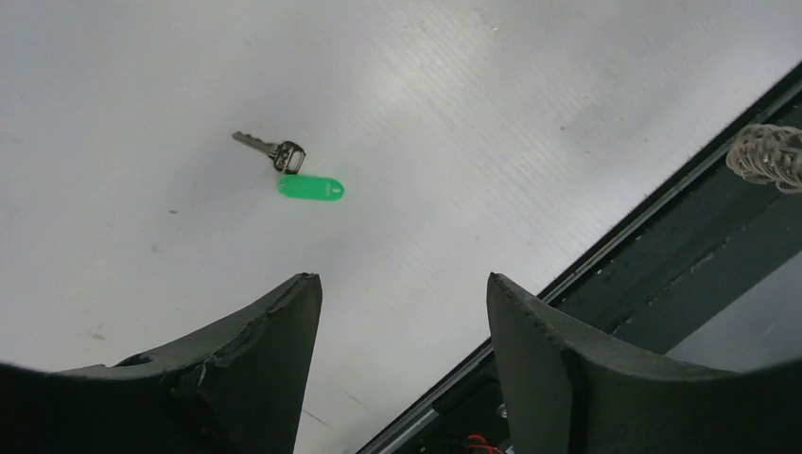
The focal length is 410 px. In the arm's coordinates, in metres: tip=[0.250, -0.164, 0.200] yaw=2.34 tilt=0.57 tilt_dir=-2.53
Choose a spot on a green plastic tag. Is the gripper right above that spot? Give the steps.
Green plastic tag: pixel (299, 186)
Going straight down, the gripper lands at: (381, 182)
Gap right in the picture ≈ -0.060 m
Gap up in the picture ≈ 0.001 m
Picture right, in the arm's axes = (cos(yaw), sin(yaw)) = (cos(2.34), sin(2.34)) = (-0.696, 0.718)
Picture up, in the arm's axes = (-sin(yaw), cos(yaw)) = (-0.718, -0.696)
Move = gap right × picture right + gap up × picture up = -0.060 × (-0.696, 0.718) + 0.001 × (-0.718, -0.696) = (0.041, -0.044) m
New position = tip + move = (0.250, -0.164) + (0.041, -0.044) = (0.291, -0.208) m
Distance to move = √(0.041² + (-0.044)²) = 0.060 m
Lined up (within 0.02 m)? 0.060 ≥ 0.02, so no
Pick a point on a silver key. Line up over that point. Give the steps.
Silver key: pixel (285, 153)
Going straight down, the gripper lands at: (381, 182)
Gap right in the picture ≈ -0.070 m
Gap up in the picture ≈ 0.024 m
Picture right, in the arm's axes = (cos(yaw), sin(yaw)) = (cos(2.34), sin(2.34)) = (-0.696, 0.718)
Picture up, in the arm's axes = (-sin(yaw), cos(yaw)) = (-0.718, -0.696)
Move = gap right × picture right + gap up × picture up = -0.070 × (-0.696, 0.718) + 0.024 × (-0.718, -0.696) = (0.031, -0.067) m
New position = tip + move = (0.250, -0.164) + (0.031, -0.067) = (0.281, -0.231) m
Distance to move = √(0.031² + (-0.067)²) = 0.074 m
Lined up before the move (within 0.02 m)? 0.074 ≥ 0.02, so no
